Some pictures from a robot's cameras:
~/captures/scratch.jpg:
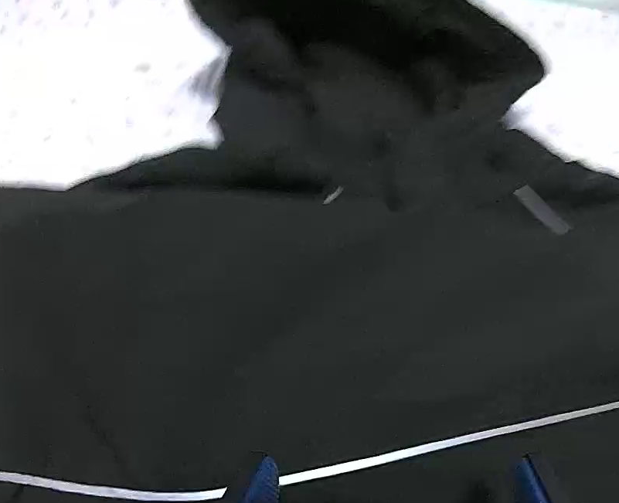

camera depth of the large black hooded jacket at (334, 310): 0.177 metres
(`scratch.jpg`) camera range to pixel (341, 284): 0.187 metres
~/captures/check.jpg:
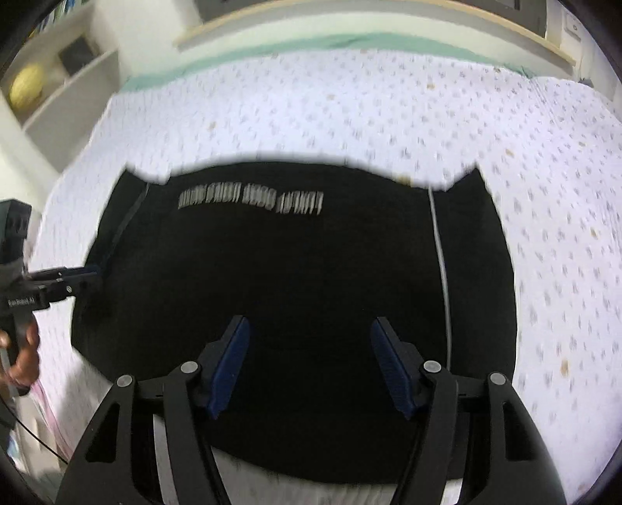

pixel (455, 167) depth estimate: 0.277 metres
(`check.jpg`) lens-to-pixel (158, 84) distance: 0.606 metres
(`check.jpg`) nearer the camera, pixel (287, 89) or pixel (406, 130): pixel (406, 130)
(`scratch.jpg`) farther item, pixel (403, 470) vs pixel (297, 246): pixel (297, 246)
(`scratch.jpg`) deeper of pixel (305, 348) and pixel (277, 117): pixel (277, 117)
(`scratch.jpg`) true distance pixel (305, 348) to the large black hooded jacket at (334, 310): 0.020 metres
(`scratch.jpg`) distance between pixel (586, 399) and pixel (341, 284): 0.106 metres
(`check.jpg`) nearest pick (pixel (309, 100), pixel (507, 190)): pixel (507, 190)
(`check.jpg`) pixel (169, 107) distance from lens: 0.529 metres
